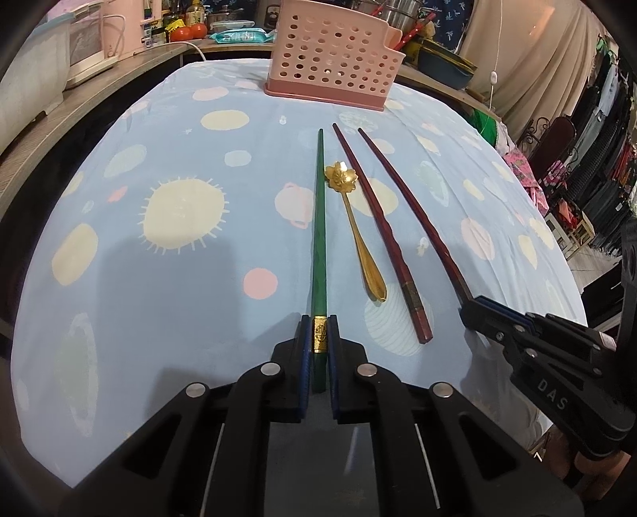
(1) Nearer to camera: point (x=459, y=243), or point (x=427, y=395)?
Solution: point (x=427, y=395)
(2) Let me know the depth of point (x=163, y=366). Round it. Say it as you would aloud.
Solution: ten centimetres
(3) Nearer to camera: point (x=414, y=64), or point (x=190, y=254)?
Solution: point (x=190, y=254)
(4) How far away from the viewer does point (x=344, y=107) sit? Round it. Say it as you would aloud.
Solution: twenty-nine centimetres
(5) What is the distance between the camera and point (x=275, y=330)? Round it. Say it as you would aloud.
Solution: twelve centimetres
